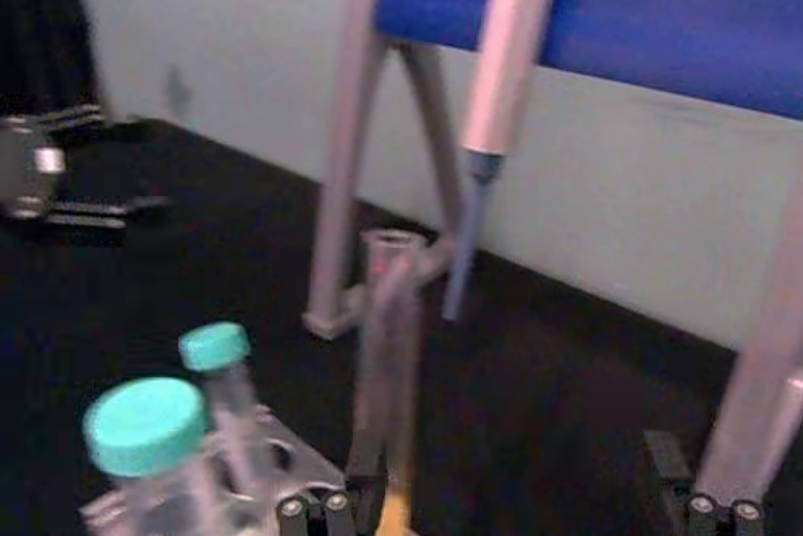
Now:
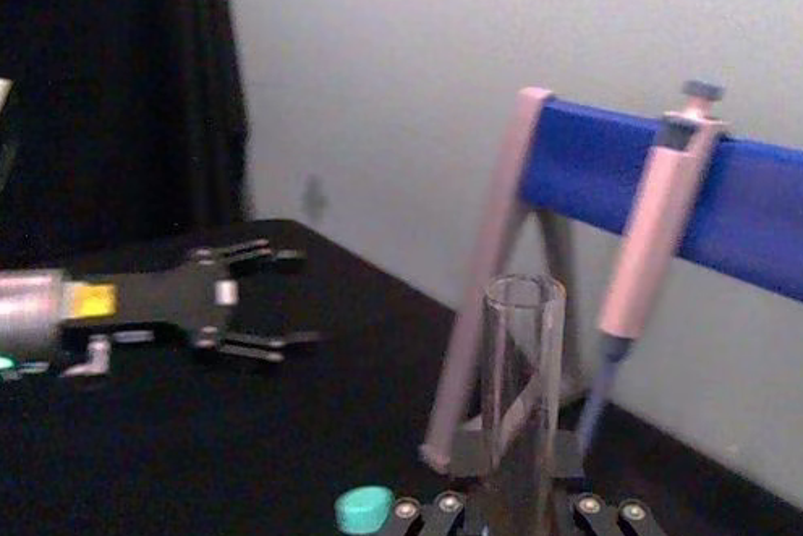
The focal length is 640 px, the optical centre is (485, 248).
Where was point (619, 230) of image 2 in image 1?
[476, 44]
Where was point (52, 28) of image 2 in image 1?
out of view
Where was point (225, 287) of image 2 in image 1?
[48, 155]
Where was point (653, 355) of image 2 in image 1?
[539, 205]
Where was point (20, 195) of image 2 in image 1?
out of view
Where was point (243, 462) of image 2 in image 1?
[107, 354]
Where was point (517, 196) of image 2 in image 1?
[372, 25]
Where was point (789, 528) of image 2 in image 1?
[675, 351]
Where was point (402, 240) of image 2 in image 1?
[275, 124]
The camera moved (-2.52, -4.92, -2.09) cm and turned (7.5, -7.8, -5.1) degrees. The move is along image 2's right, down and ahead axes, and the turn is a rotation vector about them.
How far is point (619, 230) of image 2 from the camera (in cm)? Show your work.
Match in image 1: (476, 44)
Lens distortion: small
Without the rotation = (476, 44) rotated by (-7.5, 7.8, 5.1) degrees = (577, 136)
Shift in y = 136 − 230 = -94 px
Pixels from centre = 136 − 248 = -112 px
Depth = (focal length × move down − pixels from centre × move ahead) ÷ shift = (640 × (-4.92) − (-112) × (-2.09)) ÷ (-94) = (-3148.8 − 234.08) ÷ (-94) = -3382.88 ÷ (-94) = 36.0 cm
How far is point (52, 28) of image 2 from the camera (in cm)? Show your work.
Match in image 1: out of view, so can't triangulate
Depth ≈ 83.0 cm
